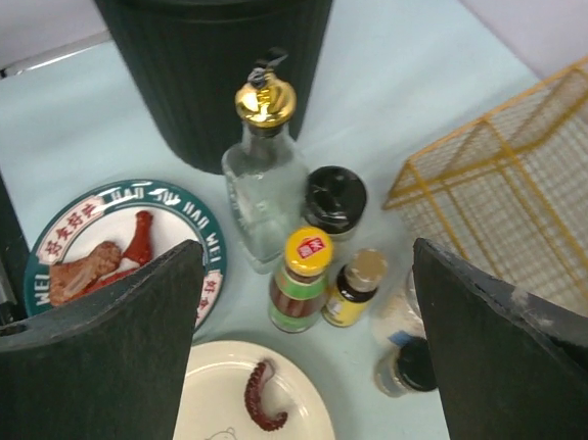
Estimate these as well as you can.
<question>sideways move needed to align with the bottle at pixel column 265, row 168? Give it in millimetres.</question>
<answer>Left: 30 mm.</answer>
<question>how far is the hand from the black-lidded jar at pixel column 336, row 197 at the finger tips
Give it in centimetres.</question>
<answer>25.4 cm.</answer>
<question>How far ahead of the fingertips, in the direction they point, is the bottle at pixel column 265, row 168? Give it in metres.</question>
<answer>0.129 m.</answer>
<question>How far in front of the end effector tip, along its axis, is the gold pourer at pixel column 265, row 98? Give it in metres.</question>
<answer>0.124 m.</answer>
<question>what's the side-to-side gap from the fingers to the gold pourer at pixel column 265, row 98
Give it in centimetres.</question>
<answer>Left: 2.5 cm.</answer>
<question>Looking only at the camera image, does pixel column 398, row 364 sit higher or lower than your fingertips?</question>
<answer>Lower.</answer>
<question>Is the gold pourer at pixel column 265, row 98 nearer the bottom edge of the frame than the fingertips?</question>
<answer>No.</answer>
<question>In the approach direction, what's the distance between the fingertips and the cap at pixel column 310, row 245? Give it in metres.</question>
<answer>0.082 m.</answer>
